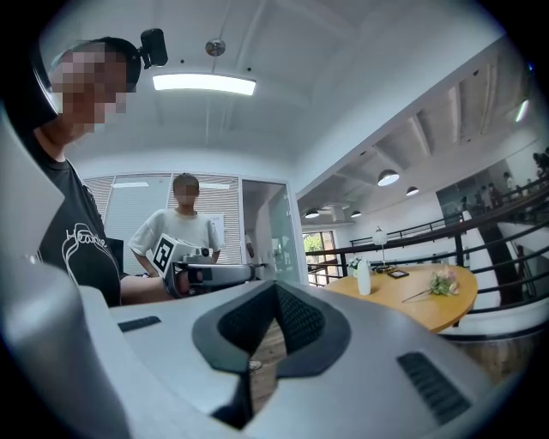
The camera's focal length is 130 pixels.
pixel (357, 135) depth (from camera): 115 cm
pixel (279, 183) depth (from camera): 218 cm
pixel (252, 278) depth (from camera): 19 cm
